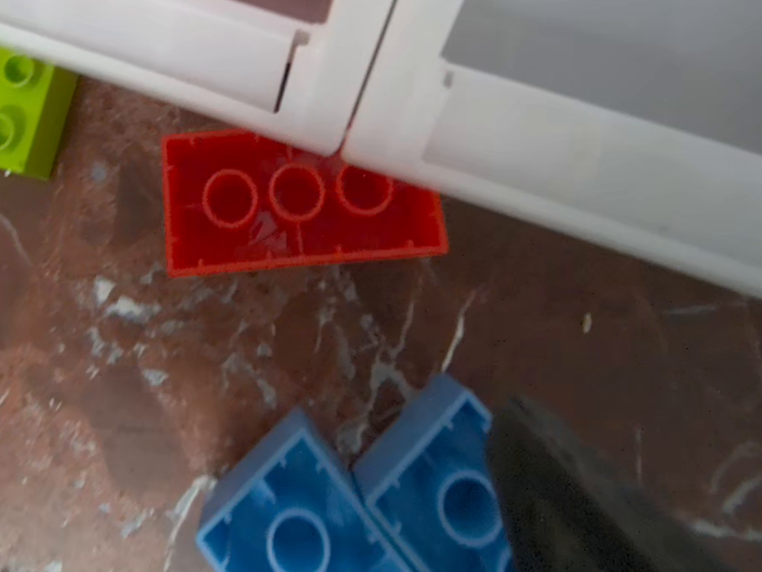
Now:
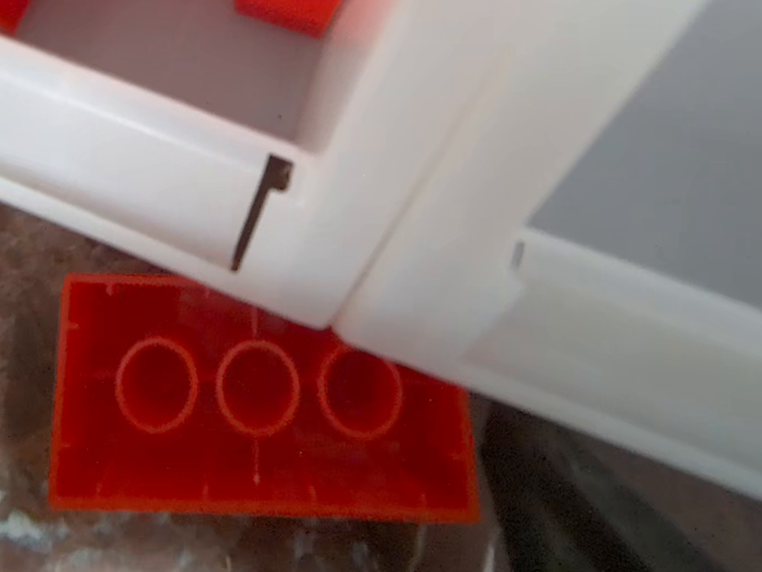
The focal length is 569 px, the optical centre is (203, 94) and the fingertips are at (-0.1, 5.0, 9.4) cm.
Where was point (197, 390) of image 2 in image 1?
[257, 199]
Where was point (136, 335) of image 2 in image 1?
[213, 169]
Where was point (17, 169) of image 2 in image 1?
[132, 57]
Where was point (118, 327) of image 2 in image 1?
[200, 165]
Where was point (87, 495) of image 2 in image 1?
[193, 266]
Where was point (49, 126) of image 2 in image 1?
[156, 24]
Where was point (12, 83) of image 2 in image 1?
out of view
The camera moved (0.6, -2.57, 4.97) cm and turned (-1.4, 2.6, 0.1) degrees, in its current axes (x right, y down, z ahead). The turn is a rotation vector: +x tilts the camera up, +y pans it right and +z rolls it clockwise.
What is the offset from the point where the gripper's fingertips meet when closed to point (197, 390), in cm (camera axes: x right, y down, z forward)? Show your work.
Same point in image 1: (257, 199)
Lens distortion: small
With the camera's turn undone = (257, 199) rotated by (1.4, -2.6, -0.1) degrees = (231, 184)
Shift in y = 184 - 390 = -206 px
Pixels from centre = 184 - 94 = 90 px
Depth = (focal length * move down - pixels from centre * move ahead) / shift = (569 * (-2.57) - 90 * 4.97) / (-206) = (-1462.33 - 447.3) / (-206) = -1909.63 / (-206) = 9.3 cm
Right of the camera ≈ -0.1 cm
Down from the camera ≈ 4.5 cm
From the fingertips = (right, down, depth) - fingertips = (-0.1, 4.5, 9.3) - (-0.1, 5.0, 9.4) = (0.0, -0.5, -0.1) cm
Would closing now pinch that exact spot? yes
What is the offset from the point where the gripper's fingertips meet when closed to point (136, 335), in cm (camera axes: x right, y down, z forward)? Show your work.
Same point in image 1: (213, 169)
Lens distortion: small
With the camera's turn undone = (213, 169) rotated by (1.4, -2.6, -0.1) degrees = (187, 155)
Shift in y = 155 - 335 = -180 px
Pixels from centre = 155 - 94 = 61 px
Depth = (focal length * move down - pixels from centre * move ahead) / shift = (569 * (-2.57) - 61 * 4.97) / (-180) = (-1462.33 - 303.17) / (-180) = -1765.5 / (-180) = 9.8 cm
Right of the camera ≈ -1.1 cm
Down from the camera ≈ 3.9 cm
From the fingertips = (right, down, depth) - fingertips = (-1.1, 3.9, 9.8) - (-0.1, 5.0, 9.4) = (-1.0, -1.1, 0.4) cm
Would closing now pinch that exact spot? maybe
